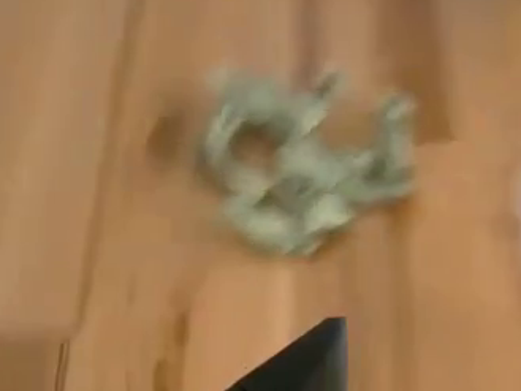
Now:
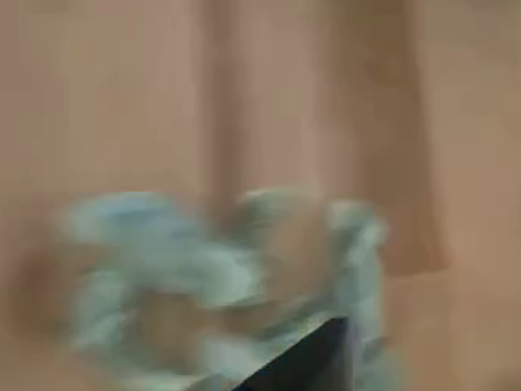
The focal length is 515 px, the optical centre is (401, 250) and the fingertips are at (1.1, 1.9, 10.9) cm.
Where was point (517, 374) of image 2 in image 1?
[509, 213]
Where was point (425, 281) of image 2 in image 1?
[441, 142]
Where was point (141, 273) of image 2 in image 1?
[249, 112]
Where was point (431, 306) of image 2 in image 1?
[445, 158]
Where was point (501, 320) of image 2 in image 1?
[497, 176]
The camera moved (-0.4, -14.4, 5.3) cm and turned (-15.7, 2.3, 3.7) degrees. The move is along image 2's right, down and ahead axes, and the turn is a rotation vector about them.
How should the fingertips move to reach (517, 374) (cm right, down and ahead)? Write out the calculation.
Same point in image 1: (509, 213)
Lens distortion: small
Without the rotation = (509, 213) rotated by (15.7, -2.3, -3.7) degrees = (486, 59)
Disparity in y = 59 - 374 = -315 px
Pixels from centre = 59 - 250 = -191 px
Depth = (focal length · move down - pixels from centre · move ahead) / disparity = (515 · (-14.4) - (-191) · 5.3) / (-315) = (-7416 - (-1012.3)) / (-315) = -6403.7 / (-315) = 20.3 cm
Right of the camera = (x - centre x) · depth / focal length = (517 - 401) · 20.3 / 515 = 4.6 cm
Down from the camera = (y - centre y) · depth / focal length = (374 - 250) · 20.3 / 515 = 4.9 cm
Offset = (right, down, depth) - fingertips = (4.6, 4.9, 20.3) - (1.1, 1.9, 10.9) = (3.5, 3.0, 9.4) cm
Would the fingertips close on that exact spot? no
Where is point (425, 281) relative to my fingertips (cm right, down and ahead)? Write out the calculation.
Same point in image 1: (441, 142)
Lens distortion: small
Without the rotation = (441, 142) rotated by (15.7, -2.3, -3.7) degrees = (411, -20)
Disparity in y = -20 - 281 = -301 px
Pixels from centre = -20 - 250 = -270 px
Depth = (focal length · move down - pixels from centre · move ahead) / disparity = (515 · (-14.4) - (-270) · 5.3) / (-301) = (-7416 - (-1431)) / (-301) = -5985 / (-301) = 19.9 cm
Right of the camera = (x - centre x) · depth / focal length = (425 - 401) · 19.9 / 515 = 0.9 cm
Down from the camera = (y - centre y) · depth / focal length = (281 - 250) · 19.9 / 515 = 1.2 cm
Offset = (right, down, depth) - fingertips = (0.9, 1.2, 19.9) - (1.1, 1.9, 10.9) = (-0.2, -0.7, 9.0) cm
Would the fingertips close on that exact spot? no
